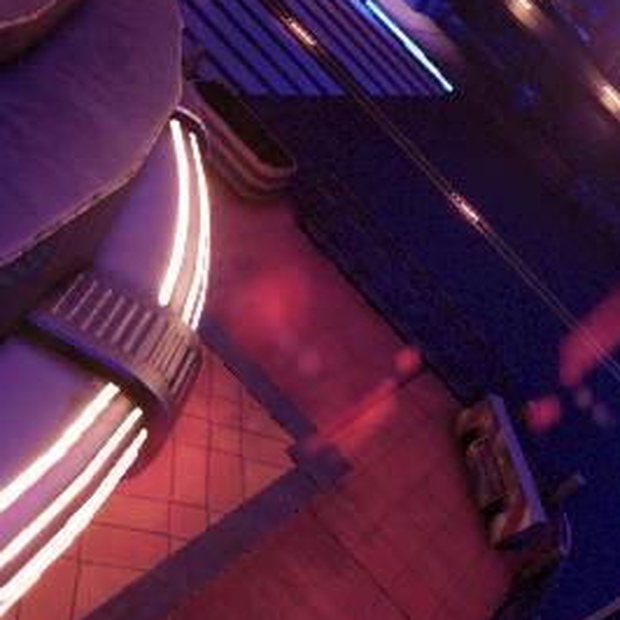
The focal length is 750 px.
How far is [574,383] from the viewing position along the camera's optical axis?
16.6m

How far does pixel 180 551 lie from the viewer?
27.9 ft

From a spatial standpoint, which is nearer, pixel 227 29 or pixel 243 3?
pixel 227 29

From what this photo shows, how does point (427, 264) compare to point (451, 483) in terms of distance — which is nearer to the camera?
point (451, 483)

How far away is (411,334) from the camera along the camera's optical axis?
1397 cm

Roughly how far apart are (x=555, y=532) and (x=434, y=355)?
3.96 metres

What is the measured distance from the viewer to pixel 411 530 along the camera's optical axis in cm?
1046

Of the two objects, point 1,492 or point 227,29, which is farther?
point 227,29

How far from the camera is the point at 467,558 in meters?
10.6

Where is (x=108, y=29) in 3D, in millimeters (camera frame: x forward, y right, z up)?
(3904, -879, 1282)

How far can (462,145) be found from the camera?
23025mm

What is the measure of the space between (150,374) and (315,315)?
30.6 feet

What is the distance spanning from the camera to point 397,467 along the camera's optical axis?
11232 millimetres

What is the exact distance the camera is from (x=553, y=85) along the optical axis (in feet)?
91.8

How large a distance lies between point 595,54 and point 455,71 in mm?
5337

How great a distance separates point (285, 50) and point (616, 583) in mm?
15061

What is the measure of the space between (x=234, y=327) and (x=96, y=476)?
8.36m

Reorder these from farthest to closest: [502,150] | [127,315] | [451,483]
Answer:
[502,150], [451,483], [127,315]

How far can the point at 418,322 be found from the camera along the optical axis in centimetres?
1476

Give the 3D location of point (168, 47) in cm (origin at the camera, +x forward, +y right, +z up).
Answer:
(430, -68, 134)

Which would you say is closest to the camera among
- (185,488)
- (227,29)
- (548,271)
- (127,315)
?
(127,315)

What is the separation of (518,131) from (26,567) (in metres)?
26.5

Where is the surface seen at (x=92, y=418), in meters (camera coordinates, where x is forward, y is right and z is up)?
(3.27, -0.85, -0.46)
